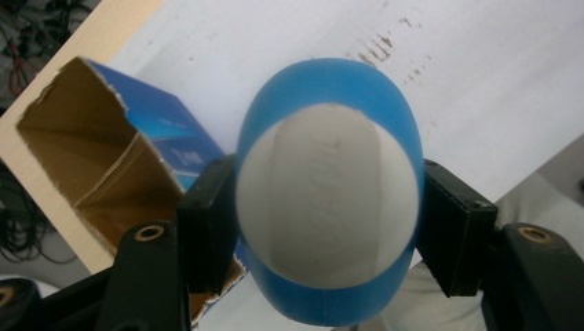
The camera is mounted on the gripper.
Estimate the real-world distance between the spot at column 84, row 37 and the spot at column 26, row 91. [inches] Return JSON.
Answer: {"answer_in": 5.4}
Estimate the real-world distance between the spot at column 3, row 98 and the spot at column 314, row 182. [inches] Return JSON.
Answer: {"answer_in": 64.9}
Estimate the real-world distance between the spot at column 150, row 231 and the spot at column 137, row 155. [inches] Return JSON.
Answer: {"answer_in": 9.3}
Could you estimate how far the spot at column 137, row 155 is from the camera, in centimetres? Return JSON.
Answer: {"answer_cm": 27.8}
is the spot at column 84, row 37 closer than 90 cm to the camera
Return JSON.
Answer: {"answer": true}
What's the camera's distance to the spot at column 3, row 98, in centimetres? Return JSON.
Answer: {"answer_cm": 119.8}
